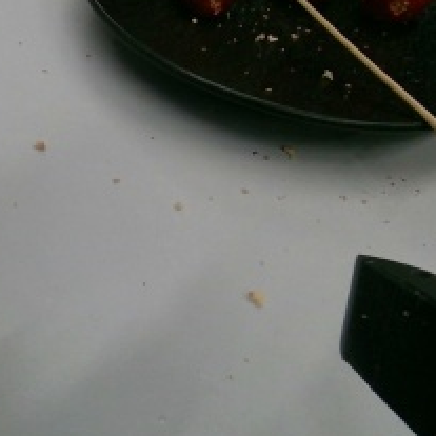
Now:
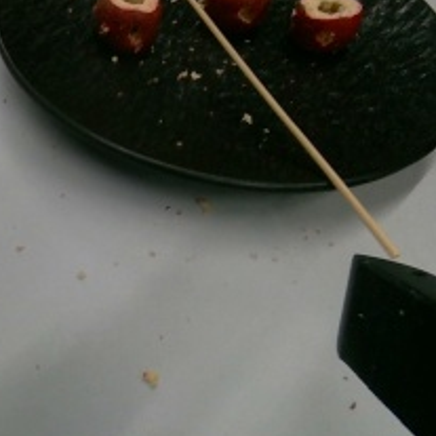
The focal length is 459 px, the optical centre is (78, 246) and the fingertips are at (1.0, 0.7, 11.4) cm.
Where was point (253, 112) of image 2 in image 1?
[333, 69]
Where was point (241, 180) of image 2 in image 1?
[337, 117]
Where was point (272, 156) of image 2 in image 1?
[360, 105]
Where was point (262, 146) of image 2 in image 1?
[347, 96]
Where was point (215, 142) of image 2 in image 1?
[302, 91]
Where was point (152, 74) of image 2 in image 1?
[231, 36]
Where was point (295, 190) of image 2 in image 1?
[389, 129]
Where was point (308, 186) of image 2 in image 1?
[402, 126]
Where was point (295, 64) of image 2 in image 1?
[367, 33]
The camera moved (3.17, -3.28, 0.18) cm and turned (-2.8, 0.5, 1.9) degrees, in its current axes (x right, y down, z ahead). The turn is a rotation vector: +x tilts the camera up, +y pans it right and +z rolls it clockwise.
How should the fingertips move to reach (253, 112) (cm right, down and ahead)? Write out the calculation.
Match in image 1: (333, 69)
Lens distortion: small
Corrected for the turn = (333, 69) rotated by (2.8, -0.5, -1.9) degrees = (327, 35)
Shift in y = 35 - 112 = -77 px
Pixels from centre = 35 - 246 = -211 px
Depth = (focal length · move down - pixels from centre · move ahead) / shift = (459 · (-3.28) - (-211) · 0.18) / (-77) = (-1505.52 - (-37.98)) / (-77) = -1467.54 / (-77) = 19.1 cm
Right of the camera = (x - centre x) · depth / focal length = (253 - 78) · 19.1 / 459 = 7.3 cm
Down from the camera = (y - centre y) · depth / focal length = (112 - 246) · 19.1 / 459 = -5.6 cm
Offset = (right, down, depth) - fingertips = (7.3, -5.6, 19.1) - (1.0, 0.7, 11.4) = (6.3, -6.3, 7.7) cm
If I closed now, would that point be between the fingertips? no
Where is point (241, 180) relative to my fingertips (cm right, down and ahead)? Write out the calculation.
Match in image 1: (337, 117)
Lens distortion: small
Corrected for the turn = (337, 117) rotated by (2.8, -0.5, -1.9) degrees = (331, 85)
Shift in y = 85 - 180 = -95 px
Pixels from centre = 85 - 246 = -161 px
Depth = (focal length · move down - pixels from centre · move ahead) / shift = (459 · (-3.28) - (-161) · 0.18) / (-95) = (-1505.52 - (-28.98)) / (-95) = -1476.54 / (-95) = 15.5 cm
Right of the camera = (x - centre x) · depth / focal length = (241 - 78) · 15.5 / 459 = 5.5 cm
Down from the camera = (y - centre y) · depth / focal length = (180 - 246) · 15.5 / 459 = -2.2 cm
Offset = (right, down, depth) - fingertips = (5.5, -2.2, 15.5) - (1.0, 0.7, 11.4) = (4.5, -2.9, 4.1) cm
If I closed now, would that point be between the fingertips? no
